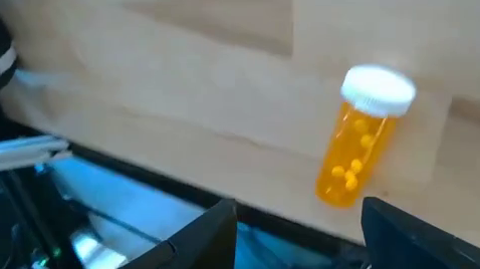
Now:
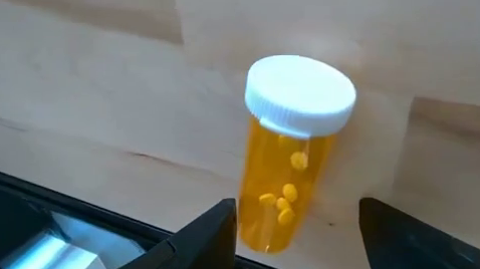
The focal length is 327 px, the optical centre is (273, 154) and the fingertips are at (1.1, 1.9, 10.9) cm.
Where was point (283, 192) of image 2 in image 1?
[351, 165]
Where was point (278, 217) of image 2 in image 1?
[345, 184]
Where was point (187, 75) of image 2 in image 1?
[291, 79]
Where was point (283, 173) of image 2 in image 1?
[353, 150]
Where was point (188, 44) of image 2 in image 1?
[295, 56]
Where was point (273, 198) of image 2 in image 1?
[342, 171]
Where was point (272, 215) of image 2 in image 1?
[342, 182]
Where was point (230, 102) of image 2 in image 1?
[321, 101]
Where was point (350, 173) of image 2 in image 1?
[403, 153]
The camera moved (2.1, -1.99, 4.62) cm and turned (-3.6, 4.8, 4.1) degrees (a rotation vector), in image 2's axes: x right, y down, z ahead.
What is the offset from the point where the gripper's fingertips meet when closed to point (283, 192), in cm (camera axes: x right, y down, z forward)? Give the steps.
In image 1: (351, 165)
Lens distortion: small
Corrected for the turn = (351, 165) rotated by (3.6, -4.8, -4.1) degrees = (322, 140)
Disparity in y = 140 - 192 = -52 px
Pixels from centre = 140 - 154 = -14 px
Depth = (focal length * move down - pixels from centre * move ahead) / disparity = (327 * (-1.99) - (-14) * 4.62) / (-52) = (-650.73 - (-64.68)) / (-52) = -586.05 / (-52) = 11.3 cm
Right of the camera = (x - centre x) * depth / focal length = (283 - 273) * 11.3 / 327 = 0.3 cm
Down from the camera = (y - centre y) * depth / focal length = (192 - 154) * 11.3 / 327 = 1.3 cm
Offset = (right, down, depth) - fingertips = (0.3, 1.3, 11.3) - (1.1, 1.9, 10.9) = (-0.8, -0.6, 0.4) cm
Would the fingertips close on that exact spot? maybe
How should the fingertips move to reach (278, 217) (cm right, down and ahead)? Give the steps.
In image 1: (345, 184)
Lens distortion: small
Corrected for the turn = (345, 184) rotated by (3.6, -4.8, -4.1) degrees = (318, 159)
Disparity in y = 159 - 217 = -58 px
Pixels from centre = 159 - 154 = 5 px
Depth = (focal length * move down - pixels from centre * move ahead) / disparity = (327 * (-1.99) - 5 * 4.62) / (-58) = (-650.73 - 23.1) / (-58) = -673.83 / (-58) = 11.6 cm
Right of the camera = (x - centre x) * depth / focal length = (278 - 273) * 11.6 / 327 = 0.2 cm
Down from the camera = (y - centre y) * depth / focal length = (217 - 154) * 11.6 / 327 = 2.2 cm
Offset = (right, down, depth) - fingertips = (0.2, 2.2, 11.6) - (1.1, 1.9, 10.9) = (-0.9, 0.3, 0.7) cm
Would the fingertips close on that exact spot? maybe
